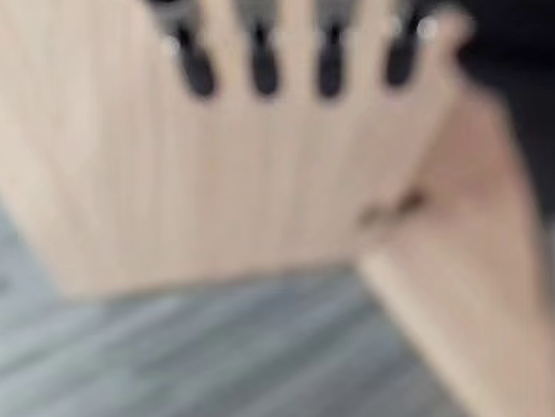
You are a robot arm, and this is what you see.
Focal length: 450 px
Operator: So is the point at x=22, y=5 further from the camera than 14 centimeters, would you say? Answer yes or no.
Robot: Yes.
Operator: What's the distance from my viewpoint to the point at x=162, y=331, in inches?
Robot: Depth: 20.1 inches.
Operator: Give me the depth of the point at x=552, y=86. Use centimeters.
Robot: I'd estimate 6.8 centimeters.
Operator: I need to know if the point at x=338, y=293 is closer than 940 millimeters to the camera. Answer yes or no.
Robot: Yes.
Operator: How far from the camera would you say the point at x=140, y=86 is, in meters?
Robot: It's about 0.333 meters away.
